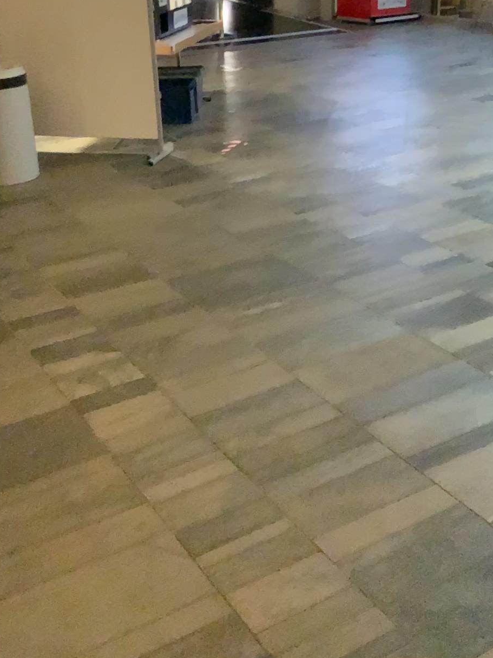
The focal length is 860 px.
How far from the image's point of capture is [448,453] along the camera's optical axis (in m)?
2.75

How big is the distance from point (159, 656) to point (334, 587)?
1.54 ft

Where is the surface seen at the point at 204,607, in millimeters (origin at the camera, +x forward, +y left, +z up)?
(2210, 103, -688)

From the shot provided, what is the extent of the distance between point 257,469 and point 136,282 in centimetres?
161

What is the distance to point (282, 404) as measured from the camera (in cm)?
306

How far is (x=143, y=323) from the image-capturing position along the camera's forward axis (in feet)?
12.1

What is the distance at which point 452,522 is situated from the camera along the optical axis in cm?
245

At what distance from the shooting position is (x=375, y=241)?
441 centimetres

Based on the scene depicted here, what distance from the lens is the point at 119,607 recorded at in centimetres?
222

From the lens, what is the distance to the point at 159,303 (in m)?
3.87

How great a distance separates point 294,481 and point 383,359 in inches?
32.8

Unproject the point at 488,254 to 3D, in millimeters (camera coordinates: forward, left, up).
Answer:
(4185, -1189, 366)

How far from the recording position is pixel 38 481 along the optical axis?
2.71 m

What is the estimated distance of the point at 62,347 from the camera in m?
3.51

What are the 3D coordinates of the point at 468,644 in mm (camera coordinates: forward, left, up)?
(2065, -517, -729)
